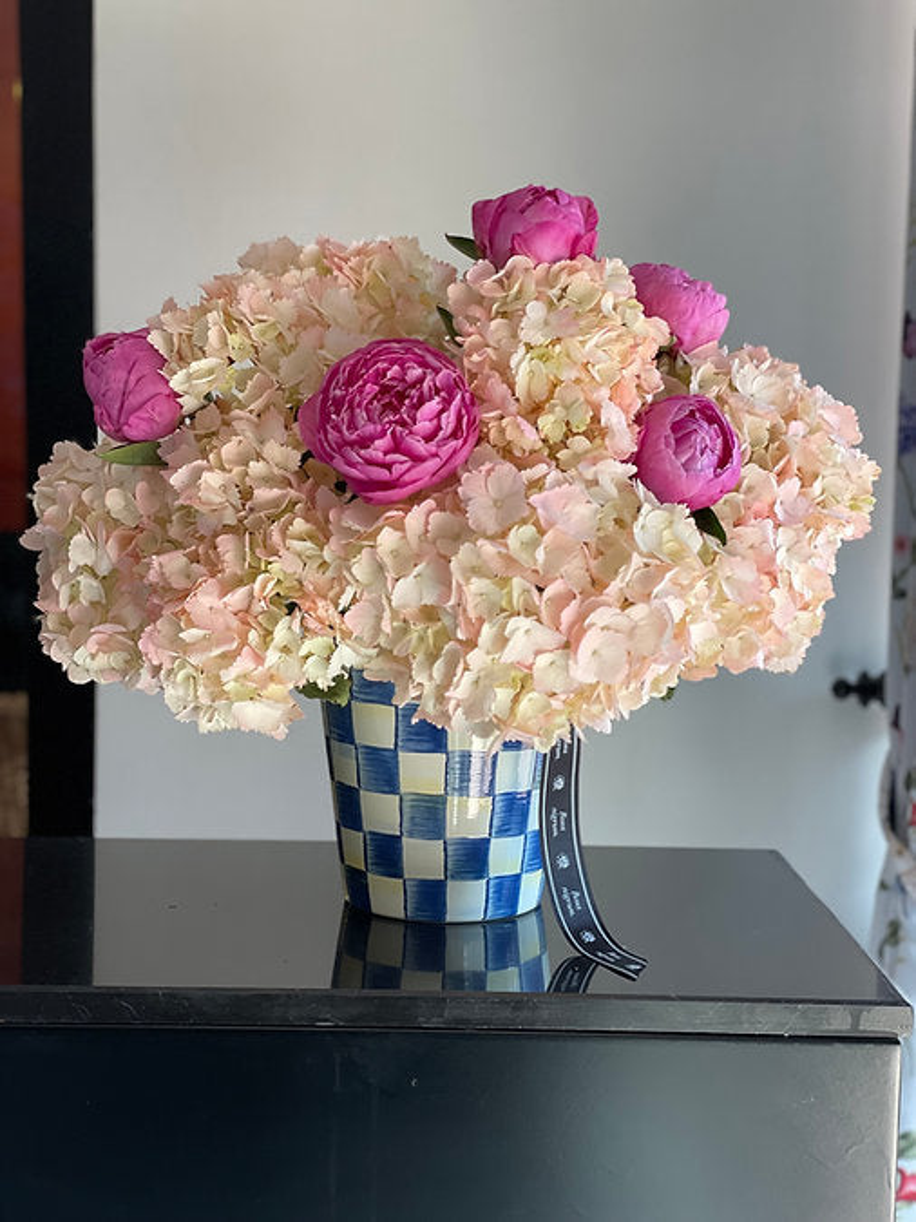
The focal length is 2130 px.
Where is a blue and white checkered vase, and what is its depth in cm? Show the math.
Pixel: (431, 815)
Edge pixels: (324, 703), (522, 911)
Size in pixels = √((522 − 324)² + (911 − 703)²) = 287 px
Physical size ≈ 17.4 cm
Depth = focal length × physical size / size in pixels = 2130 × 17.4 / 287 = 129.1 cm
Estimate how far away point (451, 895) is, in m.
1.30
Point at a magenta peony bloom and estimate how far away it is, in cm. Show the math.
Pixel: (391, 419)
Edge pixels: (303, 439), (477, 402)
Size in pixels = √((477 − 303)² + (439 − 402)²) = 178 px
Physical size ≈ 9.3 cm
Depth = focal length × physical size / size in pixels = 2130 × 9.3 / 178 = 111.3 cm
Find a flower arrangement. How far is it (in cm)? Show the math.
Pixel: (444, 484)
Edge pixels: (38, 505), (871, 462)
Size in pixels = √((871 − 38)² + (505 − 462)²) = 834 px
Physical size ≈ 45.4 cm
Depth = focal length × physical size / size in pixels = 2130 × 45.4 / 834 = 115.9 cm
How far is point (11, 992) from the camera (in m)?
1.20
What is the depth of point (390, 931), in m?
1.30
